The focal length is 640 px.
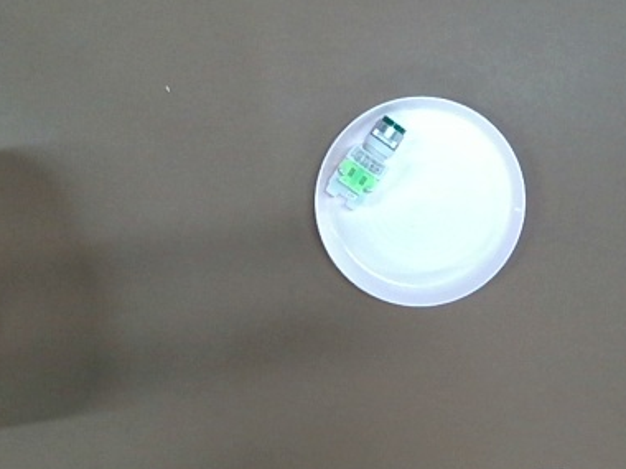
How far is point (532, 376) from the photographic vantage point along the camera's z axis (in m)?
0.579

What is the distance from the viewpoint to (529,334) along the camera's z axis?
1.884ft

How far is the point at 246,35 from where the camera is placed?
56.8cm

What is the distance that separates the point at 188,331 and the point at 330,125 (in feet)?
0.763

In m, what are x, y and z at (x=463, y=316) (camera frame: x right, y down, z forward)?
(0.140, 0.077, 0.579)

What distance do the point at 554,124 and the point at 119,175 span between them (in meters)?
0.392

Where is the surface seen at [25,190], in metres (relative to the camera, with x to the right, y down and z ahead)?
(-0.258, -0.040, 0.611)

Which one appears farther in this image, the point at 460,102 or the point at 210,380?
the point at 210,380

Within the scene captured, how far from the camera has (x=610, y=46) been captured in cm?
53.1

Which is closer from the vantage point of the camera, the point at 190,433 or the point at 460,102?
the point at 460,102

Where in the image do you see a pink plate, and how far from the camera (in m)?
[443, 234], 0.568 m

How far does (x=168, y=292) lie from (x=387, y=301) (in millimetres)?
203

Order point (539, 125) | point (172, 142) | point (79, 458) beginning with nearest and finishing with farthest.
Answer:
point (539, 125), point (172, 142), point (79, 458)

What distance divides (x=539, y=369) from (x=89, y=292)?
42.7cm

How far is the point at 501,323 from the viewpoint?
576mm

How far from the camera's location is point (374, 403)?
601mm

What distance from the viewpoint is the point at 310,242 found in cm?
58.7

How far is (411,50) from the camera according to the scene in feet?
1.814
